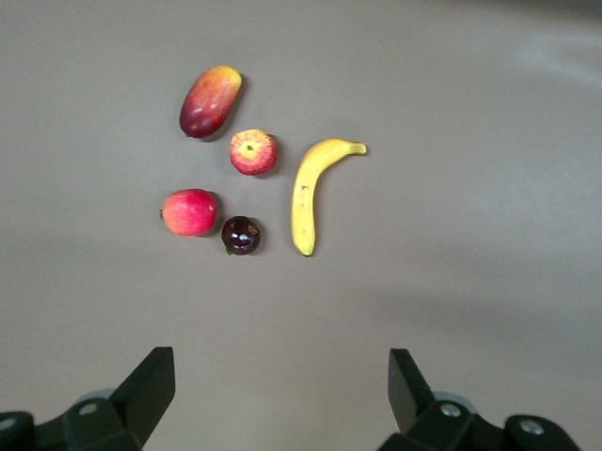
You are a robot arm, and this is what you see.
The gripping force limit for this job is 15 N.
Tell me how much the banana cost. I can't tell the banana's price from the photo.
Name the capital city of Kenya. Nairobi
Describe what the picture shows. A banana and four rounded fruits in reds, yellow and dark purple lie on a plain grey surface, with two black gripper fingers at the bottom edge.
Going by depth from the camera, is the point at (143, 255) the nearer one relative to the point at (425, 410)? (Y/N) N
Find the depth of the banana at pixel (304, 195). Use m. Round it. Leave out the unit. 0.54
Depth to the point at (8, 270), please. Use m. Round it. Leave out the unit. 0.64
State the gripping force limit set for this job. The gripping force limit is 15 N.
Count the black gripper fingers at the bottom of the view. There are two black gripper fingers.
